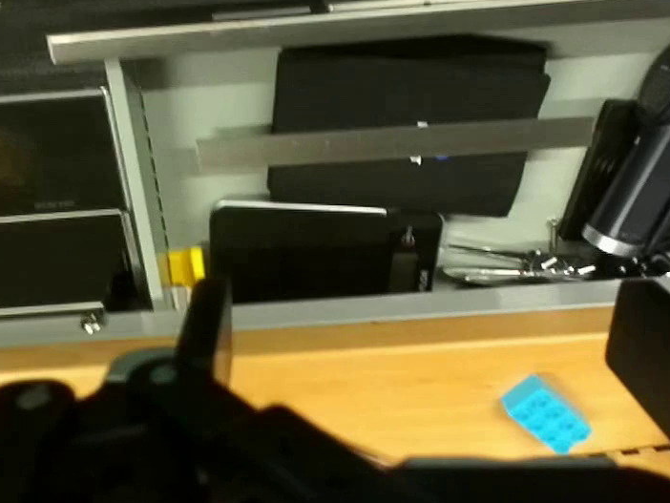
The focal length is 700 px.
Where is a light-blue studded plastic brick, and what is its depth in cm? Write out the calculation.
Pixel: (533, 406)
Edge pixels: (515, 387), (575, 444)
Apparent span = sqrt((575 - 515)^2 + (444 - 387)^2) = 83 px
True span: about 7.0 cm
Depth = focal length * true span / apparent span = 700 * 7.0 / 83 = 59.0 cm
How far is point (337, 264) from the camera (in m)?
0.62
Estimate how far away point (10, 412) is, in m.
0.10
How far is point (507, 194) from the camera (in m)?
0.61
